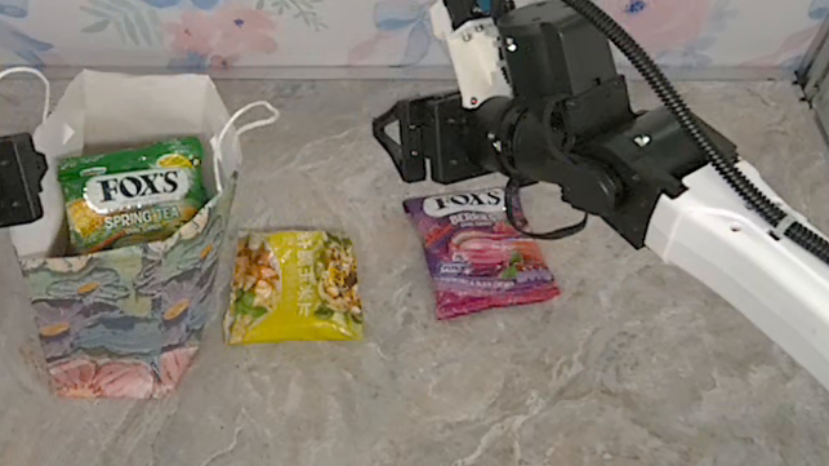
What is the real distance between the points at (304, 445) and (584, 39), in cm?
49.8
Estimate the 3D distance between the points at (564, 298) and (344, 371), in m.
0.25
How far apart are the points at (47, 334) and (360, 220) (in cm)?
39.5
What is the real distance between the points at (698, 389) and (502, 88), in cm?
43.2
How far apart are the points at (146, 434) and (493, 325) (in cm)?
37.0
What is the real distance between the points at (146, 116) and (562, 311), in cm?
47.9
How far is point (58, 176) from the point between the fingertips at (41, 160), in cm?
2.4
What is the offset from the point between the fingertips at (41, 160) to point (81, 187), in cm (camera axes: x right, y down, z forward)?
2.9, 2.3, 2.4
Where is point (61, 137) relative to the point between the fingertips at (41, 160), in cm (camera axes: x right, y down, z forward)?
0.4, -2.2, 5.1
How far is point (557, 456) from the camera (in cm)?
91.9
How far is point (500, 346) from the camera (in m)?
0.99
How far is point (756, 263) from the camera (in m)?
0.53
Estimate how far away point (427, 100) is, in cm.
73.4
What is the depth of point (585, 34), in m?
0.61
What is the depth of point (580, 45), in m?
0.61
